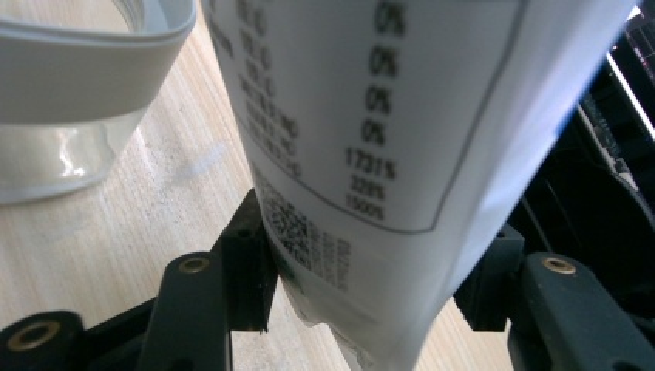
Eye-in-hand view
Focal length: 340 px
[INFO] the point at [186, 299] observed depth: 60 mm
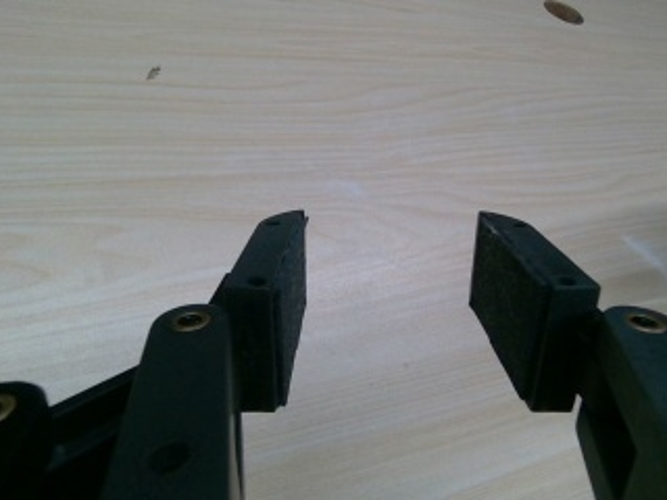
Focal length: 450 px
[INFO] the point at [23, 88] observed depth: 258 mm
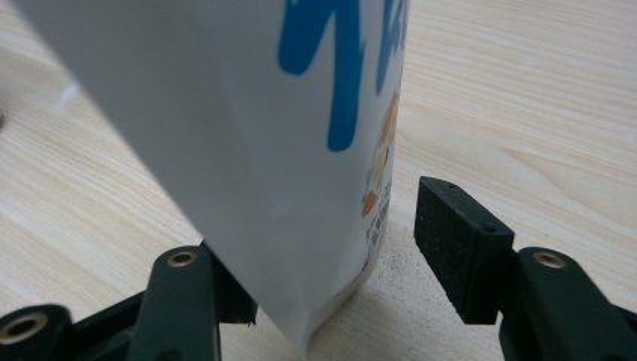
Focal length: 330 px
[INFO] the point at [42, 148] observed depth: 173 mm
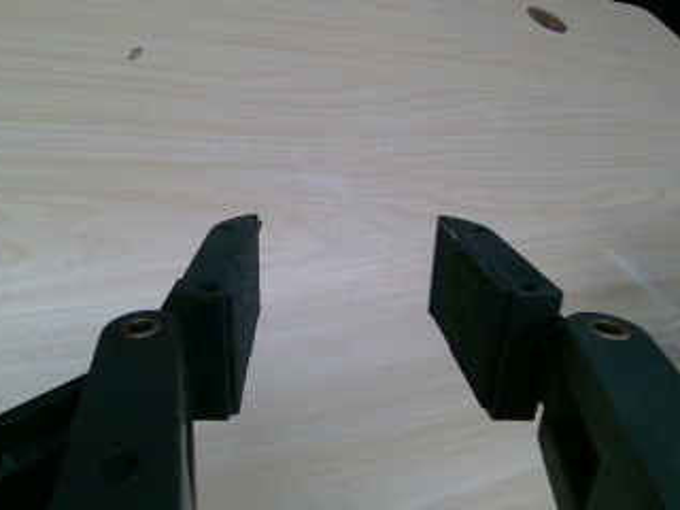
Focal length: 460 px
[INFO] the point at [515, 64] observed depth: 429 mm
